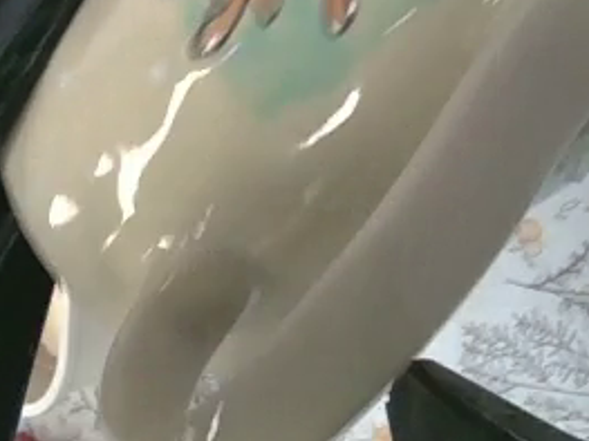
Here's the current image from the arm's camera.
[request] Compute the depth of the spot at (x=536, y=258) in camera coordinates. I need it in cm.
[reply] 45.9 cm
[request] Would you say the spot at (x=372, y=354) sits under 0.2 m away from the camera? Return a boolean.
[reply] True
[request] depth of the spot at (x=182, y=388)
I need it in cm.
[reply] 13.1 cm
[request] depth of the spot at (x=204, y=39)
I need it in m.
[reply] 0.140 m
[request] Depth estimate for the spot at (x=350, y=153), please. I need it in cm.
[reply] 12.7 cm
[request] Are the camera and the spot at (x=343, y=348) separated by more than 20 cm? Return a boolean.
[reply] False
